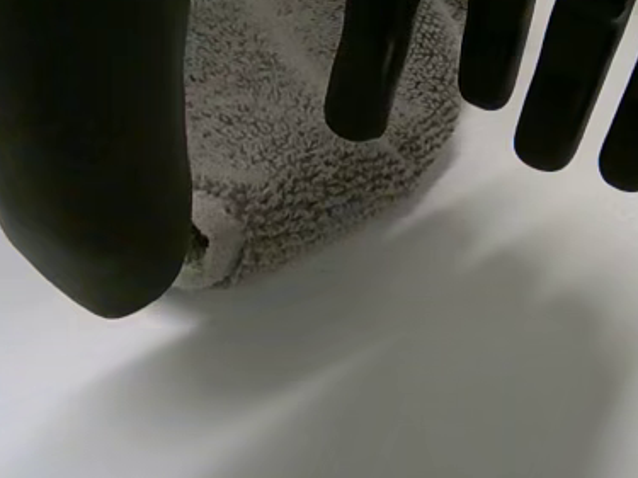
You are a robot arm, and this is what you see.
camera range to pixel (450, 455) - 204mm
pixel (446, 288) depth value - 257mm
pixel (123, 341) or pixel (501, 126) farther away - Pixel (501, 126)
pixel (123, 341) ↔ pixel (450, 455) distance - 111mm
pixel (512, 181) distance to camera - 315mm
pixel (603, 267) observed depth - 275mm
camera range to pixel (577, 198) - 311mm
